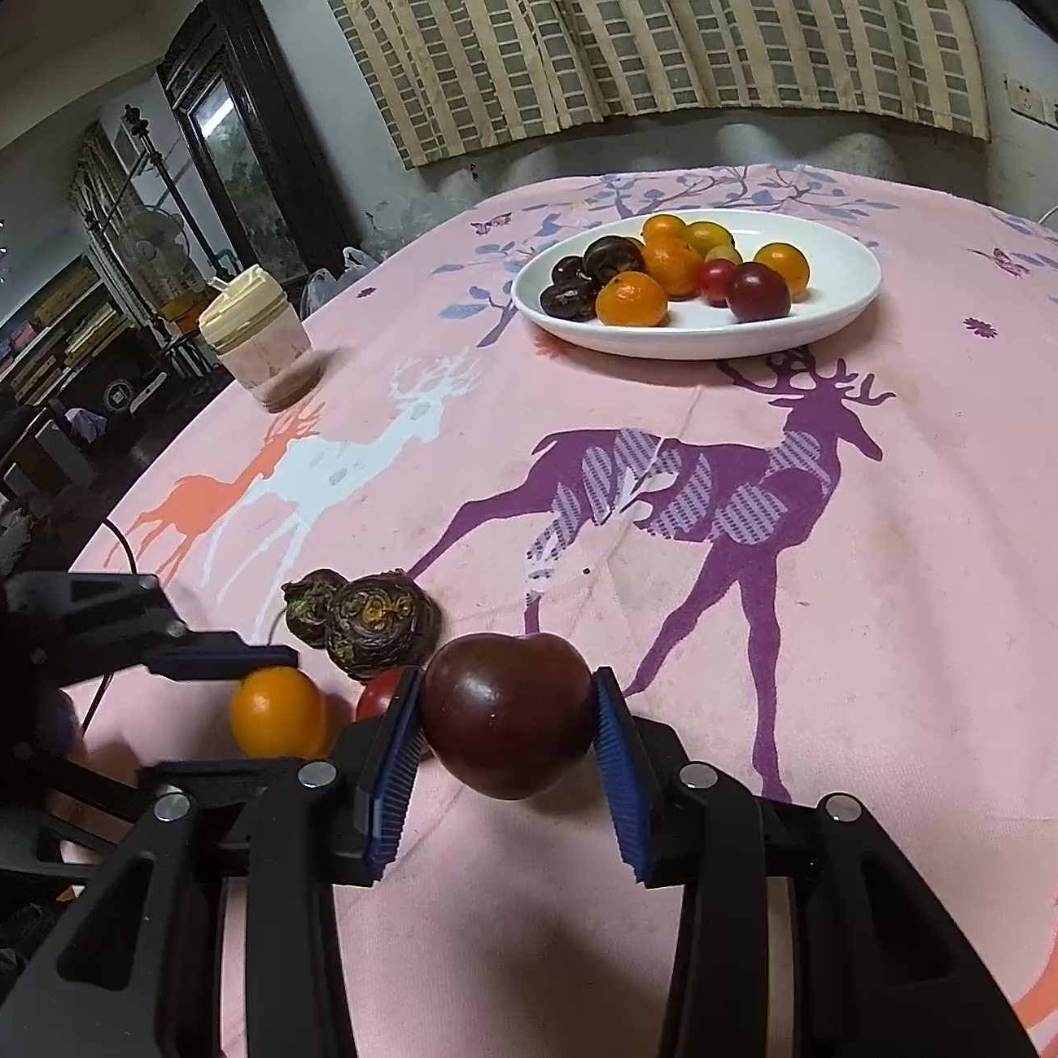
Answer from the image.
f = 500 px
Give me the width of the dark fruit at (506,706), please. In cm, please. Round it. 4
